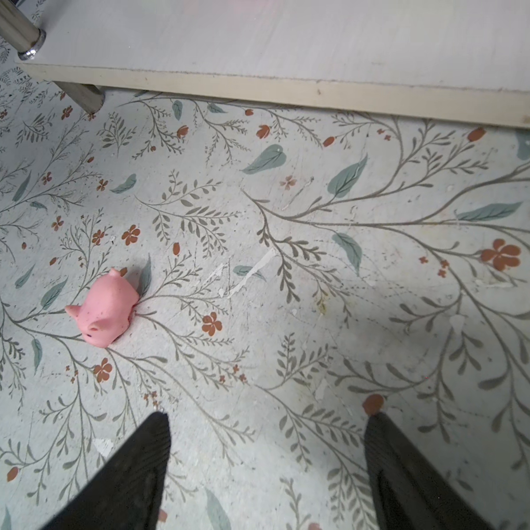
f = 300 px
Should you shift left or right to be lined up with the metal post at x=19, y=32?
left

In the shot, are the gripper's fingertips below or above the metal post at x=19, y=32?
below

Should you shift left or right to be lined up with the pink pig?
left

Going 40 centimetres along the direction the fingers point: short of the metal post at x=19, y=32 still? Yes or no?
no

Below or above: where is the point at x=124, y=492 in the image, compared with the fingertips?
below

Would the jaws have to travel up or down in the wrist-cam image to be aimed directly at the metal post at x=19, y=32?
up

